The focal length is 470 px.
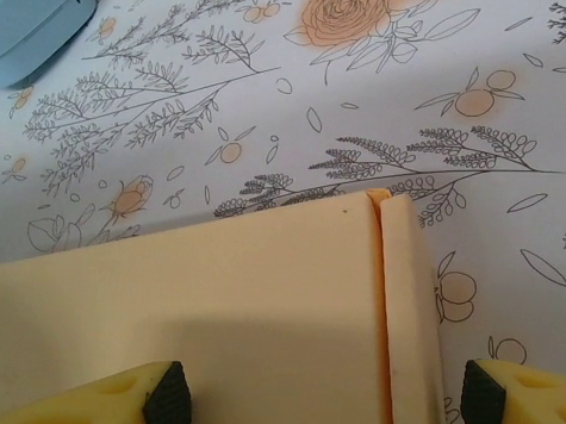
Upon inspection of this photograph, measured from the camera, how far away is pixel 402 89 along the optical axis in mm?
157

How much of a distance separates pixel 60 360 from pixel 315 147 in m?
0.099

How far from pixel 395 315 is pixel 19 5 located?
0.261 m

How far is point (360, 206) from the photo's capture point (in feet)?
0.336

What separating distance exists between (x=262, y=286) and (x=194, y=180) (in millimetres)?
89

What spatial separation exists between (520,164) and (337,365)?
0.079 metres

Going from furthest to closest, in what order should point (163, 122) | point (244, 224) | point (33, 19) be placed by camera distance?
point (33, 19)
point (163, 122)
point (244, 224)

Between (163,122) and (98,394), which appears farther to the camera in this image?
(163,122)

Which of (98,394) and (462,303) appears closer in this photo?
(98,394)

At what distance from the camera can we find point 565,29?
0.138 meters

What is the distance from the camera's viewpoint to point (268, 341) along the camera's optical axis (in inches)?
3.88

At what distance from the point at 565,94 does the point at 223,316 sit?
0.373 ft

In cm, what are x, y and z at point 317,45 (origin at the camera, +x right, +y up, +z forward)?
(1.4, 6.7, 18.6)

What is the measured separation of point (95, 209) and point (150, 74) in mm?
73

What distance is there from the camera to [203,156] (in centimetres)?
18.7

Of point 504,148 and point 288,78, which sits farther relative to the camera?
point 288,78

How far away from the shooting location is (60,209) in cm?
21.4

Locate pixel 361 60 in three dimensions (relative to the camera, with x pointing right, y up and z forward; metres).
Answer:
(0.029, 0.057, 0.171)

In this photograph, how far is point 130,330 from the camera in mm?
113

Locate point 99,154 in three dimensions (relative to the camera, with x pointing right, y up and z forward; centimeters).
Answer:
(-8.4, 2.7, 22.0)

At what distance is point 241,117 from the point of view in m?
0.187

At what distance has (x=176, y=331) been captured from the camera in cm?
10.8

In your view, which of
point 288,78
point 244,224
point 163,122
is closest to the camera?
point 244,224
